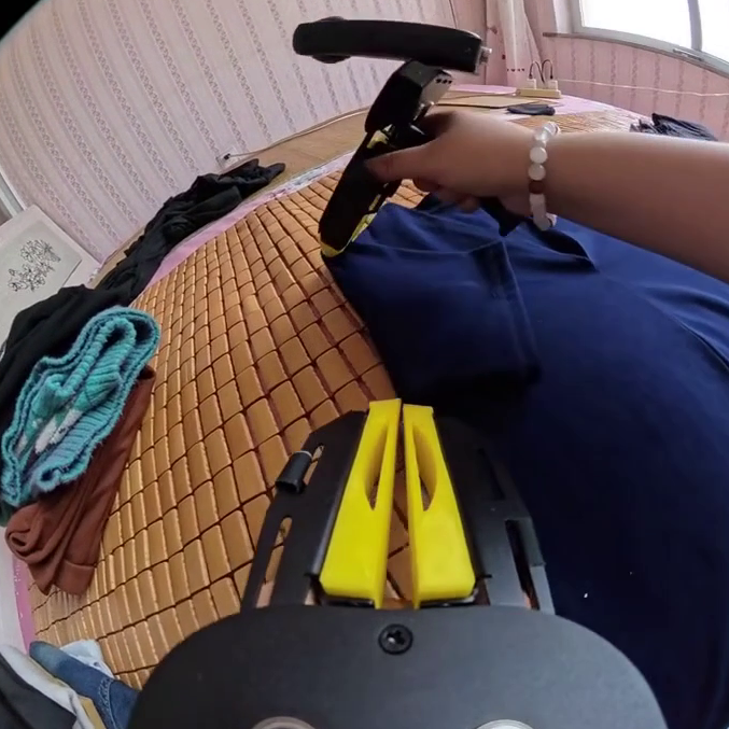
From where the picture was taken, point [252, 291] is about 16.8 inches away.
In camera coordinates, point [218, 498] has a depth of 9.5 inches.
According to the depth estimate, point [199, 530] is 9.1 inches from the camera.
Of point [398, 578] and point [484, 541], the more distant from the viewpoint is point [398, 578].
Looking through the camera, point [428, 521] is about 2.7 inches away.
